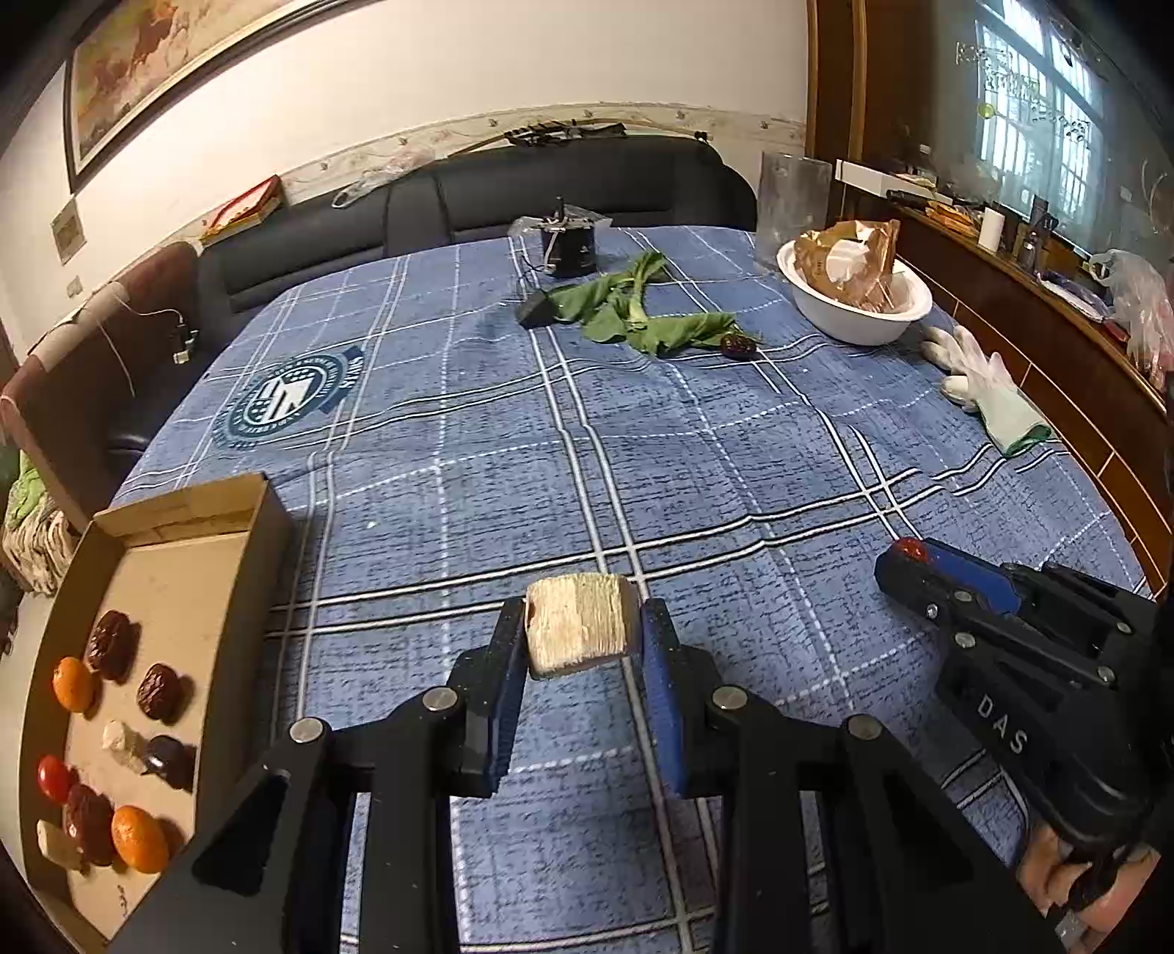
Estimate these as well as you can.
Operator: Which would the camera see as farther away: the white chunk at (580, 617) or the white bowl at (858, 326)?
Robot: The white bowl.
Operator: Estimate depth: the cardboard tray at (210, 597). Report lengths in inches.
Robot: 7.2 inches.
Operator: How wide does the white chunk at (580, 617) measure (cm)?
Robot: 2.8 centimeters.
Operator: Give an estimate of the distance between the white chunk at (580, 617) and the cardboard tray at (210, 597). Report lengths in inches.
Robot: 8.9 inches.
